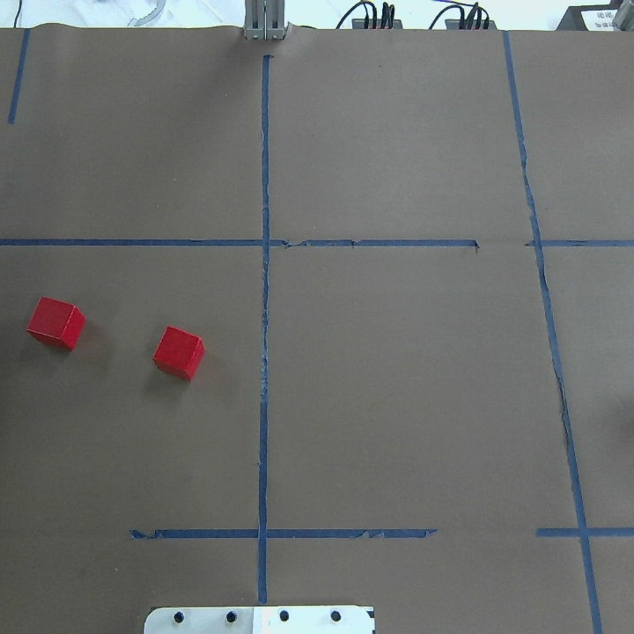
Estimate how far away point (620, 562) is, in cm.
75.2
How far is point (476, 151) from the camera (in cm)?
96.1
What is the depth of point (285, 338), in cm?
85.0
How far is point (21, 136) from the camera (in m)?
0.96
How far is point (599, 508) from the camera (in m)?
0.77
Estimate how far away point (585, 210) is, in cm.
92.5
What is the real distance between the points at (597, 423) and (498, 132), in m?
0.47
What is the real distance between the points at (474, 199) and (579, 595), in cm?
55.0
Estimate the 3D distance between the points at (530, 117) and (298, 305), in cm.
49.4
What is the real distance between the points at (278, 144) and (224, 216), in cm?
15.1
